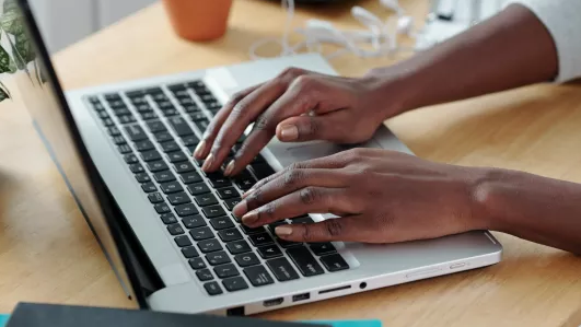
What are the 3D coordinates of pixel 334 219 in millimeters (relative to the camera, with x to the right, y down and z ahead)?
(43, 55, 858)

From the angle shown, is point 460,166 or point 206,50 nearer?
point 460,166

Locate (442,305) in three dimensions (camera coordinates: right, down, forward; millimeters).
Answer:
(141, 132, 816)

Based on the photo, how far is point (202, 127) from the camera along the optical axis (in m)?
1.08

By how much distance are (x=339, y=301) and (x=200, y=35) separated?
2.00 feet

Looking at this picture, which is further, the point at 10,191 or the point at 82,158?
the point at 10,191

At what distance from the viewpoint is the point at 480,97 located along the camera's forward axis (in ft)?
3.93

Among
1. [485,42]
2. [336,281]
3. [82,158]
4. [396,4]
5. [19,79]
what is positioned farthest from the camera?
[396,4]

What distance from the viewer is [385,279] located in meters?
0.82

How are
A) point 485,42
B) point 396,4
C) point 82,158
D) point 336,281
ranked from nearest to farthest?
point 82,158, point 336,281, point 485,42, point 396,4

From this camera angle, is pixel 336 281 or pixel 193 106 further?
pixel 193 106

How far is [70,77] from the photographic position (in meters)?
1.21

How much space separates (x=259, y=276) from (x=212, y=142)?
25 cm

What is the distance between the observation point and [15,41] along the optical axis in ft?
2.64

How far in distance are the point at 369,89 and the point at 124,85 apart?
12.7 inches

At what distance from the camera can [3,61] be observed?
2.93 feet

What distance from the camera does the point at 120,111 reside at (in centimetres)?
111

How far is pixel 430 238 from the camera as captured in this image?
872 mm

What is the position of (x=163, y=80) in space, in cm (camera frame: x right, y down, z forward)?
(-17, -11, 117)

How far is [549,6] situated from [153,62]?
56 cm

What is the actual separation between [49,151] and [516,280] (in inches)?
21.7

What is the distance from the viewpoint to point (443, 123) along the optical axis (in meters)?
1.14

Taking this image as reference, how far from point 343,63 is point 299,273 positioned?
52 centimetres
